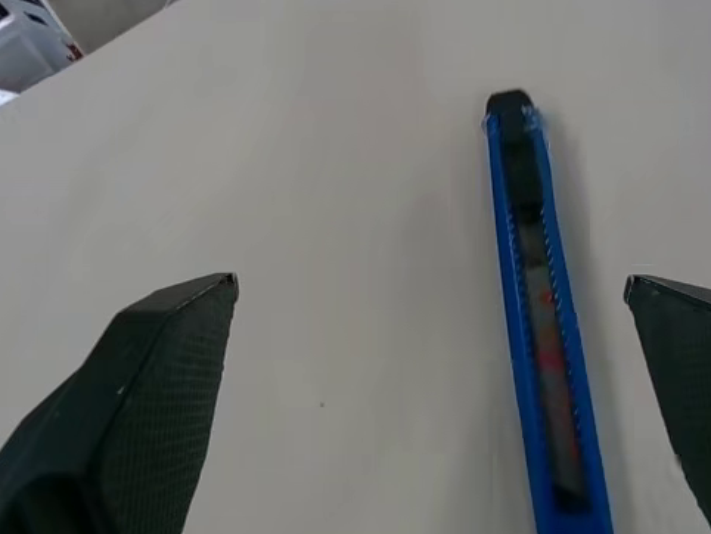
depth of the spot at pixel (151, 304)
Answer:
3.3 in.
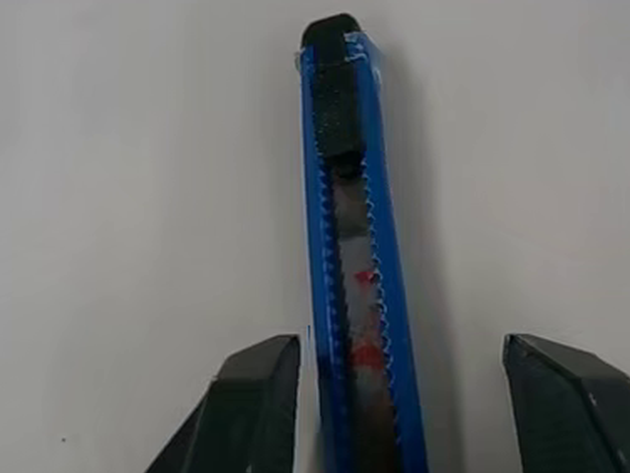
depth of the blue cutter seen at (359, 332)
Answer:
4.3 in.
